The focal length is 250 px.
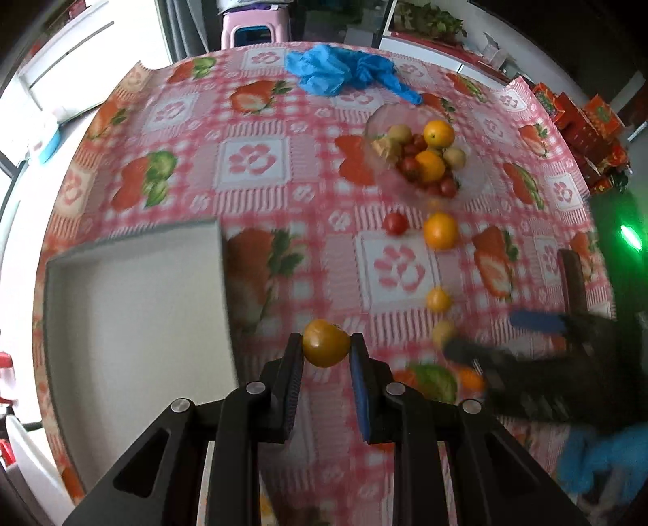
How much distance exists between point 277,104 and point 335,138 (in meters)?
0.097

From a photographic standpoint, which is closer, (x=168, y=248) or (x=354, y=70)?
(x=168, y=248)

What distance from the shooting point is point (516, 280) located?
234mm

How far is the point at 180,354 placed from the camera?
0.172 metres

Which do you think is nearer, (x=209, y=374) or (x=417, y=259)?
(x=209, y=374)

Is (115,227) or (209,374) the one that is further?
(115,227)

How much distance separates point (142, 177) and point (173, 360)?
0.667 ft

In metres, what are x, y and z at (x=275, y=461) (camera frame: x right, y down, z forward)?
(-0.042, 0.152, 0.162)

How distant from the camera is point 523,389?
9.1 centimetres

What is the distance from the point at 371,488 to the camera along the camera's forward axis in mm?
162

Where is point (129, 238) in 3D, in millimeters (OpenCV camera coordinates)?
(-165, -32, 160)

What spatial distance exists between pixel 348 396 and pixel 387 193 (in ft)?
0.635

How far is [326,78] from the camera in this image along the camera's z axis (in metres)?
0.259

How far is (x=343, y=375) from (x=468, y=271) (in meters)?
0.161

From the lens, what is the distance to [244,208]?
0.706 feet

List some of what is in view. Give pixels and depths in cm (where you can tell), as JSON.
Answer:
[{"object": "white tray", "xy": [134, 308], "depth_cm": 17.4}, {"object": "counter", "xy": [259, 158], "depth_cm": 23.3}, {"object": "small yellow fruit", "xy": [326, 343], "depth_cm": 11.5}, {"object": "glass bowl", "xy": [379, 126]}]

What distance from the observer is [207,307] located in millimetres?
186

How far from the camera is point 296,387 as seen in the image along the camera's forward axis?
0.310ft
